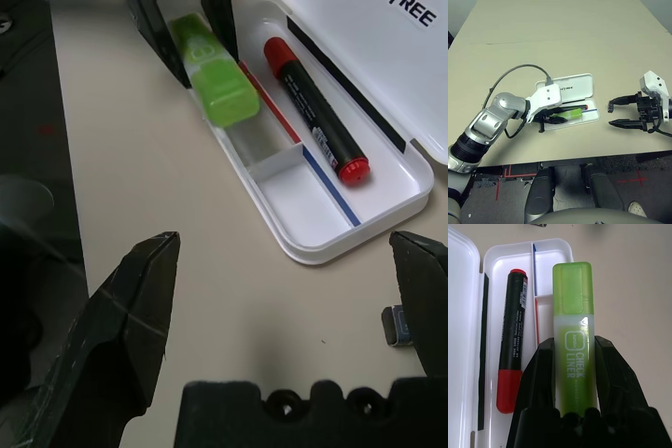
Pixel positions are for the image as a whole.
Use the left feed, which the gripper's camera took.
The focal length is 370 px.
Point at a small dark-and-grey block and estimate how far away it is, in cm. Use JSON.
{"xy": [395, 327], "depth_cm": 15.5}
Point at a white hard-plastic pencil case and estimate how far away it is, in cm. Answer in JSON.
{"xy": [308, 229], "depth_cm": 19.5}
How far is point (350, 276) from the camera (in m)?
0.18
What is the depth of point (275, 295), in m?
0.18
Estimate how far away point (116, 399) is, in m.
0.08
